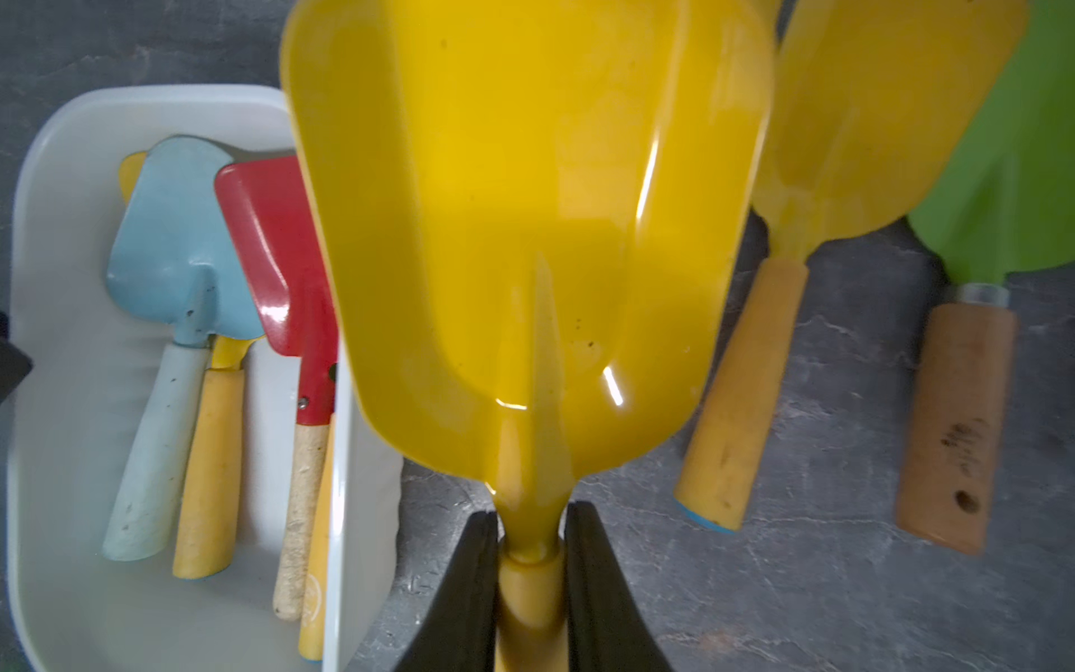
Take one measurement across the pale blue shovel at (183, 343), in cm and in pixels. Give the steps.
Real span ~ 16.1 cm
Endpoints: (182, 486), (186, 137)
Span in pixels = sqrt((186 - 182)**2 + (486 - 137)**2) = 349 px
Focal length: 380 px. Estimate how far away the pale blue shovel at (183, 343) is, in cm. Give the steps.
Distance from the camera = focal length * real span / span in pixels = 380 * 16.1 / 349 = 17.5 cm
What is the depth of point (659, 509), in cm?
17.7
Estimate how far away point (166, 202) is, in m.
0.177
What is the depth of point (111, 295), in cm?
18.5
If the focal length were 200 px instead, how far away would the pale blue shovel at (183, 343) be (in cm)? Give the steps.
Distance from the camera = focal length * real span / span in pixels = 200 * 16.1 / 349 = 9.2 cm
